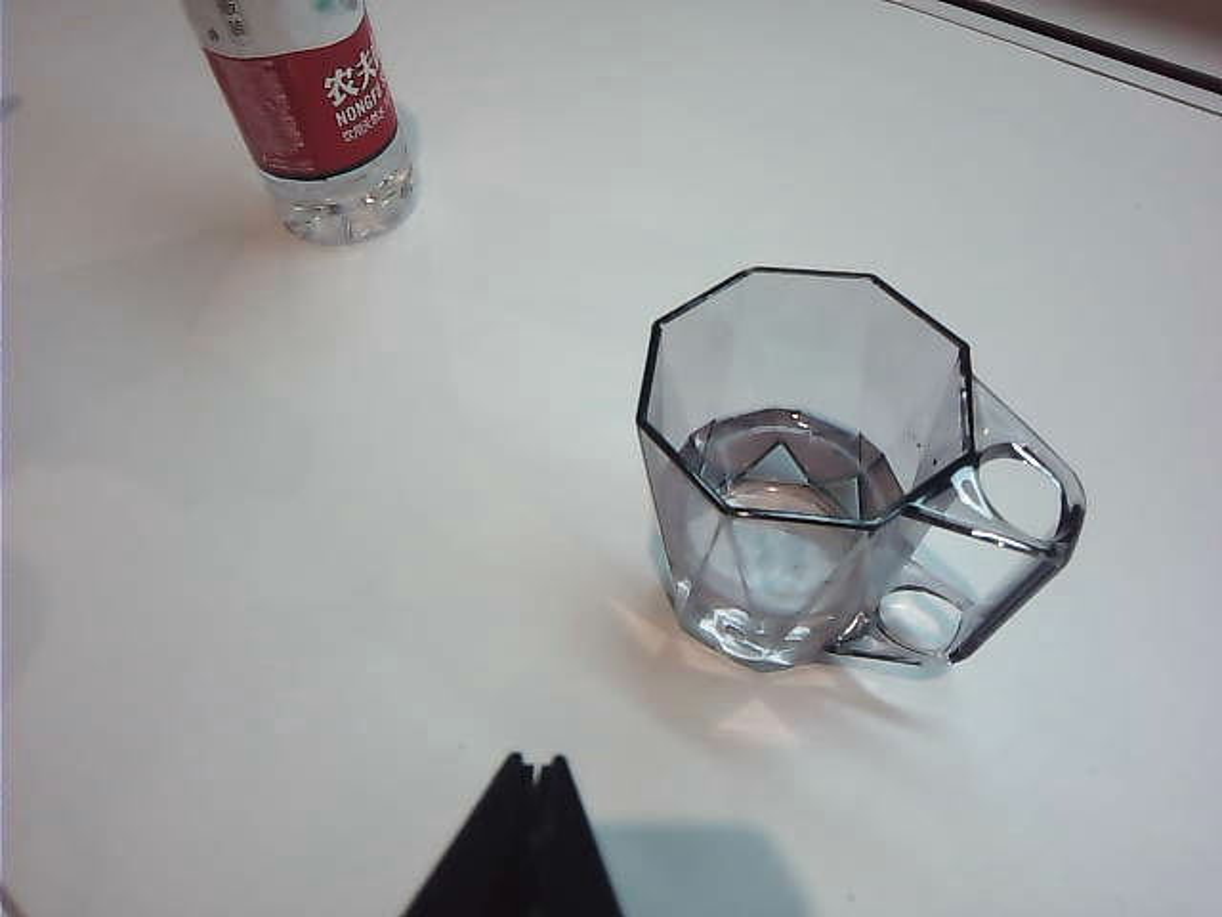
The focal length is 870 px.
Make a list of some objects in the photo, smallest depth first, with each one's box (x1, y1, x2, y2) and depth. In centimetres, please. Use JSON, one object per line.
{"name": "clear glass mug", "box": [636, 267, 1085, 671], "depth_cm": 27.8}
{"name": "plastic water bottle", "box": [183, 0, 412, 245], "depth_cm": 32.9}

